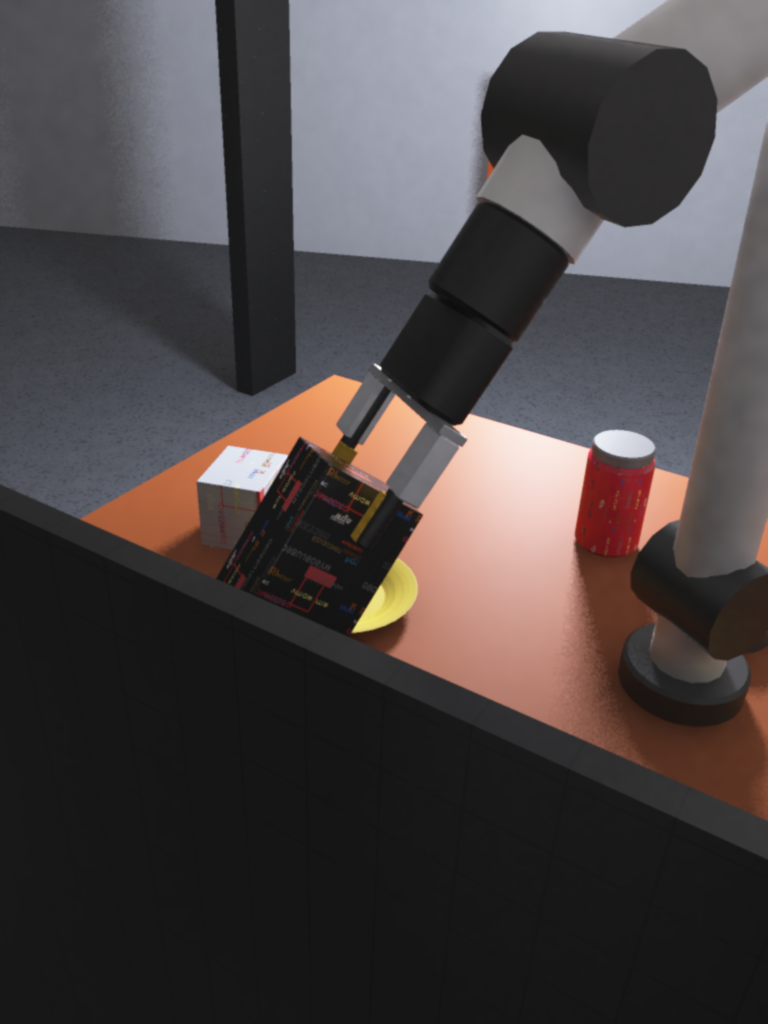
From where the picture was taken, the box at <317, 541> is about fifty-six centimetres away.
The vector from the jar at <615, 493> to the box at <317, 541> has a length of fifty-eight centimetres.
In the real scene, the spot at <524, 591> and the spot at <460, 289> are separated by fifty-six centimetres, point to point.
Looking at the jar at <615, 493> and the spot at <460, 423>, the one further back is the jar at <615, 493>.
